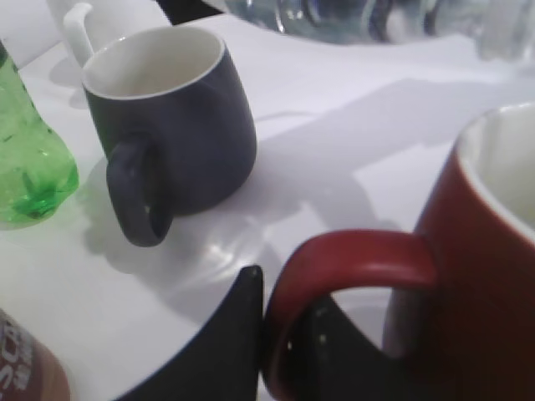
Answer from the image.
Is a finger opening of 2 inches too small for the dark blue-grey mug at <165, 95>?
A) No B) Yes
B

Should the red handle go down or up in the frame in order to reach the white mug at <89, 24>?
A) up B) down
A

If the robot picked up the red cup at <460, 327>, which horizontal direction would it need to carry it to reach the red handle?
A) left B) right
A

which way does the dark blue-grey mug at <165, 95> move in the image to get to the red cup, up or down?
A) up B) down
B

The white mug at <89, 24> is the target. Which way does the red cup have to move in the image to reach it, right or left?
A) left B) right
A

